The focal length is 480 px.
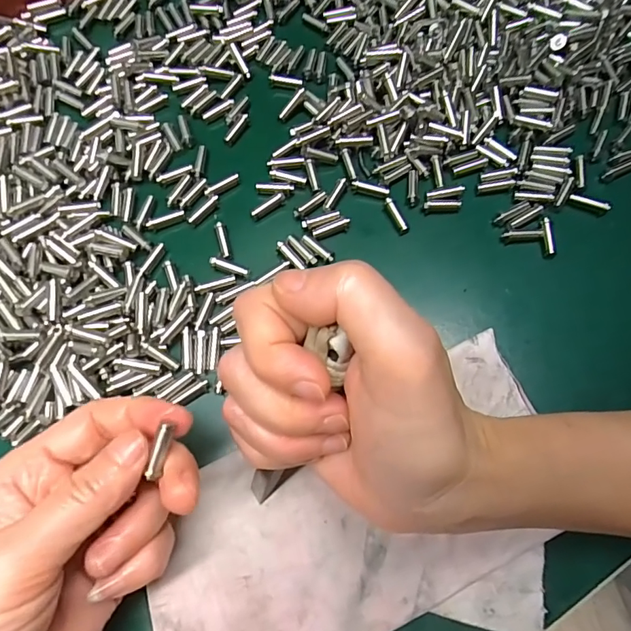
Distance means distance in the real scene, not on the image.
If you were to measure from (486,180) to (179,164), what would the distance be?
0.558 ft

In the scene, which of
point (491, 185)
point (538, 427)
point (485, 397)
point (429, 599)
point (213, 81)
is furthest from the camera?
point (213, 81)

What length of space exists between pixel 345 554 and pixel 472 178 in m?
0.200

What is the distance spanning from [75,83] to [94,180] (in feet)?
0.243

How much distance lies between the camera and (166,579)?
0.644 ft

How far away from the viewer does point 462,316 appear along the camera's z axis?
239 millimetres

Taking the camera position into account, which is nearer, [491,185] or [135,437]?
[135,437]

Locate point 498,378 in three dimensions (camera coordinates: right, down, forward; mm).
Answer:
(84, 29, 218)

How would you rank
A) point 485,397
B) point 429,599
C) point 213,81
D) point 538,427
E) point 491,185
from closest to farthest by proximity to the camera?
point 538,427, point 429,599, point 485,397, point 491,185, point 213,81

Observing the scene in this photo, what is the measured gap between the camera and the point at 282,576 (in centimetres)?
19.7

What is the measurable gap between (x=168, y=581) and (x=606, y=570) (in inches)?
7.12

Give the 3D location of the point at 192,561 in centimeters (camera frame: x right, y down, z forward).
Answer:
(-5.2, 10.3, 19.9)

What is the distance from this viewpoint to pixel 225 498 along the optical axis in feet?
0.682

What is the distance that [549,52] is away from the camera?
27.5 cm

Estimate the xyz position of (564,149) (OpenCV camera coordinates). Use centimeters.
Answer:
(13.6, -9.1, 26.1)

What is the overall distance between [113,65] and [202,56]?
5.3cm

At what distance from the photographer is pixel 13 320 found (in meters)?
0.229

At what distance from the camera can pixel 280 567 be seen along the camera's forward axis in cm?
19.8

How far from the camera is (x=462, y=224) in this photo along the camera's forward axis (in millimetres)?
254

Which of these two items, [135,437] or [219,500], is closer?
[135,437]

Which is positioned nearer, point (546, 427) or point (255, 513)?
point (546, 427)

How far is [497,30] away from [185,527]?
320mm

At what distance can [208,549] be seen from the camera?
202 millimetres
